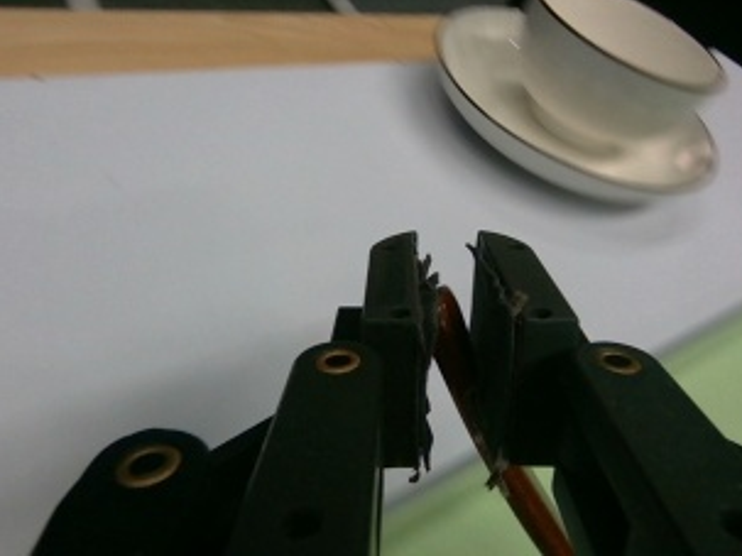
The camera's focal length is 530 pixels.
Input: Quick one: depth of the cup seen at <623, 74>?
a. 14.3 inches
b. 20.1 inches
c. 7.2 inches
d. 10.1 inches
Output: d
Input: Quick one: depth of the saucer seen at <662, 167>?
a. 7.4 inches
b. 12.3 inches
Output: b
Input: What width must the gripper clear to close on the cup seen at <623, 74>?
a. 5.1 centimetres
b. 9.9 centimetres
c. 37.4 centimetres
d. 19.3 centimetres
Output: b
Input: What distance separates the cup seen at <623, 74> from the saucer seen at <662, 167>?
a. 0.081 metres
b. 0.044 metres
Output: a
